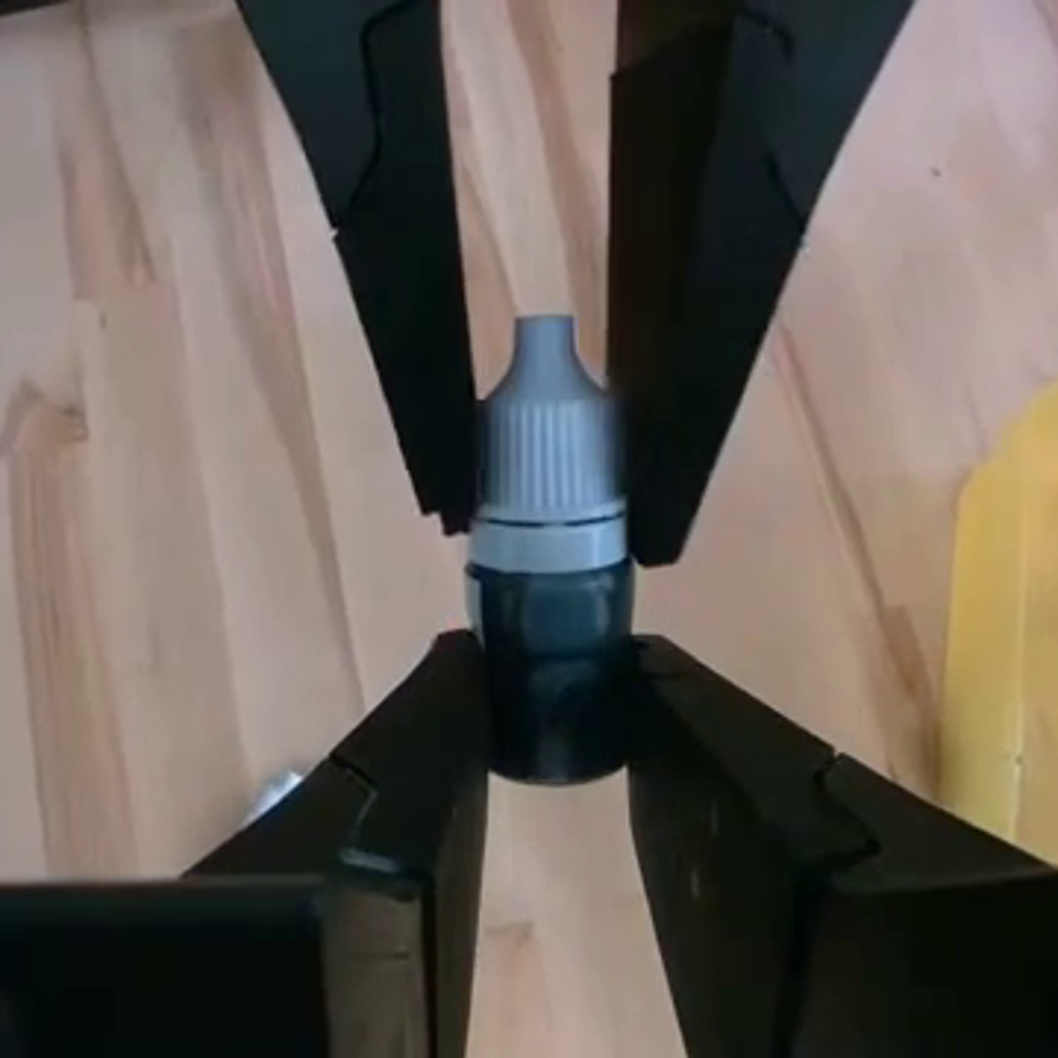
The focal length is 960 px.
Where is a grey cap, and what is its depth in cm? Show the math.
Position in the image: (542, 442)
Edges: (549, 315), (549, 521)
Apparent size = 521 - 315 = 206 px
Physical size ~ 2.1 cm
Distance = focal length * physical size / apparent size = 960 * 2.1 / 206 = 9.8 cm
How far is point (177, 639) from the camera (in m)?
0.355
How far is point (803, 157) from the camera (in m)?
0.080
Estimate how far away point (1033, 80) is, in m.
0.386
